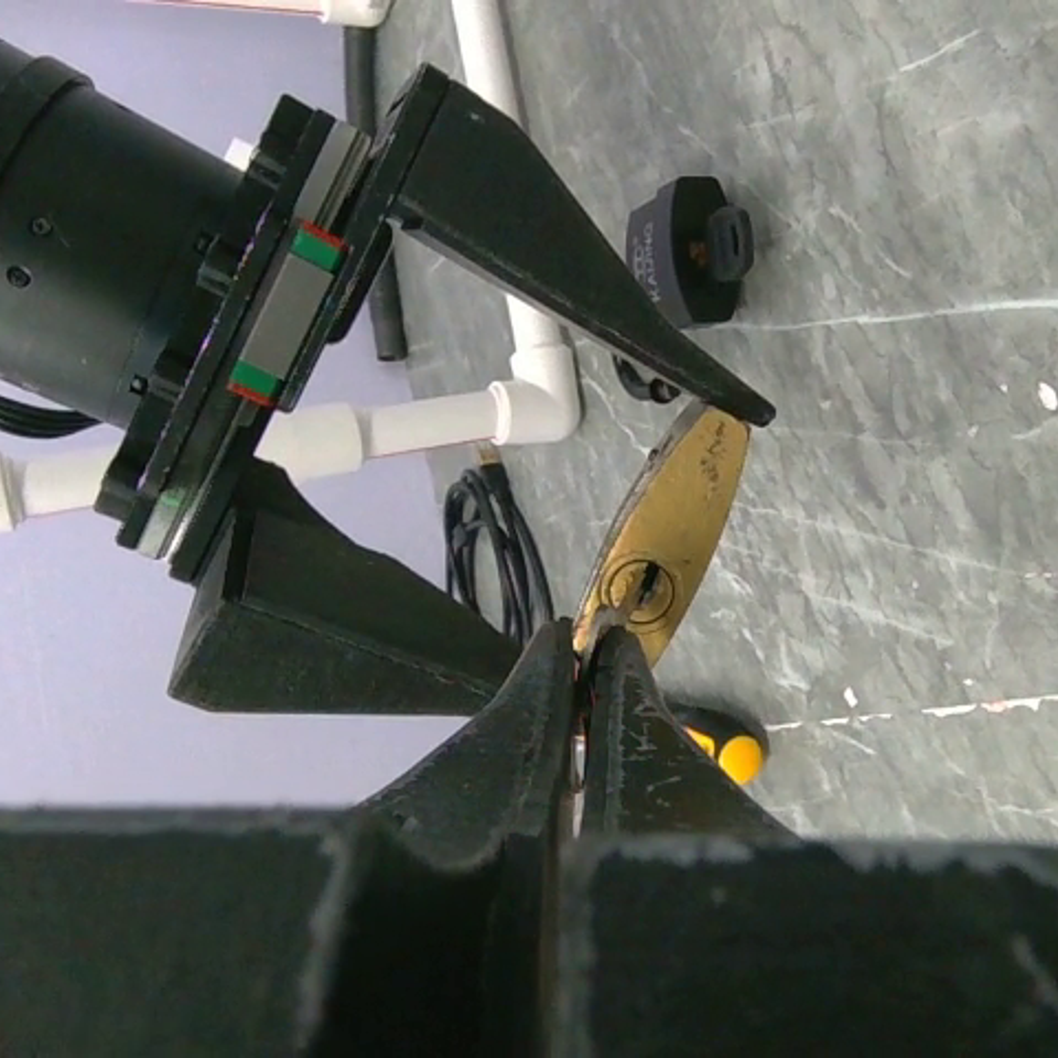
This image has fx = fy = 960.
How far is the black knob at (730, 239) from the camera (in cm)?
34.6
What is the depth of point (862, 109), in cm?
31.1
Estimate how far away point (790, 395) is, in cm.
36.6
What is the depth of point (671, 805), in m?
0.08
